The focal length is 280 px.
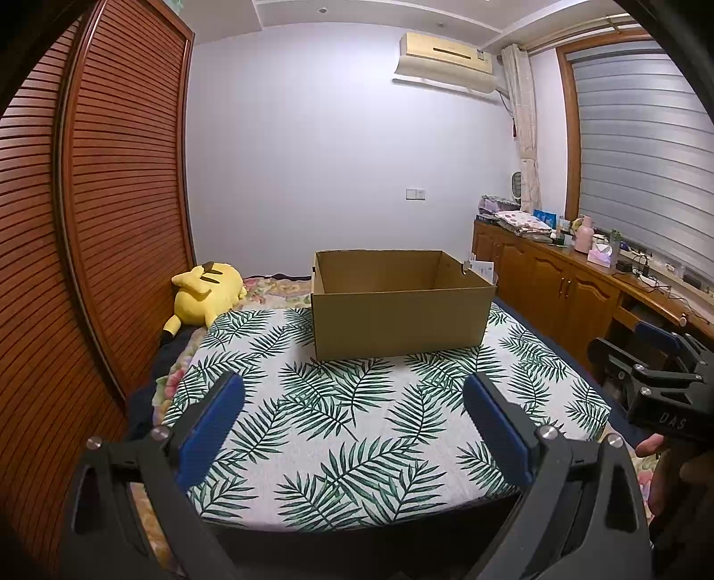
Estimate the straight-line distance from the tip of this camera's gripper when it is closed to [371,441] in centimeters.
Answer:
21.5

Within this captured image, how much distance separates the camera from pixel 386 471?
25.4 cm

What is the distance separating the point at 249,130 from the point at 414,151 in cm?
131.4

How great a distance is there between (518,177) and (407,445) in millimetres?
2524

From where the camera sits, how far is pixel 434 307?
0.419 meters

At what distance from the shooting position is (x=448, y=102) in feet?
5.861

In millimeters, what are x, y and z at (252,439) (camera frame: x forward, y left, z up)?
(286, 125, -175)

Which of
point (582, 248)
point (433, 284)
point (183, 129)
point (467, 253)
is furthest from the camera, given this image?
point (467, 253)

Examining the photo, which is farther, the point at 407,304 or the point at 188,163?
the point at 188,163

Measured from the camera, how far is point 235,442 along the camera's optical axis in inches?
10.90

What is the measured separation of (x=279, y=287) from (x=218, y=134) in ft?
4.624

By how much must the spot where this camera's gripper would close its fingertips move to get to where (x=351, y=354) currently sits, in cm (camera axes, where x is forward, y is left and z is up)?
(30.9, 0.5, -6.1)

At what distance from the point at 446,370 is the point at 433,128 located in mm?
2155

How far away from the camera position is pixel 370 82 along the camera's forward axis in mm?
1660

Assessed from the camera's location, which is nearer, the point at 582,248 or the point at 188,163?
the point at 582,248

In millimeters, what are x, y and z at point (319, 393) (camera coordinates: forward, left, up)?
(369, 50, -137)

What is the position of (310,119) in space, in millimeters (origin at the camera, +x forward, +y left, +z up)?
(1738, 331, 1333)

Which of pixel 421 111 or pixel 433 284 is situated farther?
pixel 421 111

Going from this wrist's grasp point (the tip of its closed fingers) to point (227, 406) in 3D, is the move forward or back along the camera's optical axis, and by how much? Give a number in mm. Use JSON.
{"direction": "back", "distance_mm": 40}

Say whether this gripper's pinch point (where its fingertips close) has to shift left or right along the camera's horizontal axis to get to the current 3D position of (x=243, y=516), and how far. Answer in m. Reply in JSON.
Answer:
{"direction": "left", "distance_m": 0.110}

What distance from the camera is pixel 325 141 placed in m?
1.832

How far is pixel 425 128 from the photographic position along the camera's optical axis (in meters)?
1.874

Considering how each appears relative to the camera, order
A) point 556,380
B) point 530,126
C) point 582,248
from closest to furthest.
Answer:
point 556,380, point 582,248, point 530,126

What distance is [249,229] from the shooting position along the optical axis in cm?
203.4

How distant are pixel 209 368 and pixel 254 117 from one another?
6.591 ft

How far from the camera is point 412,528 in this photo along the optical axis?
0.665 ft

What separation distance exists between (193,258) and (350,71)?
1786 millimetres
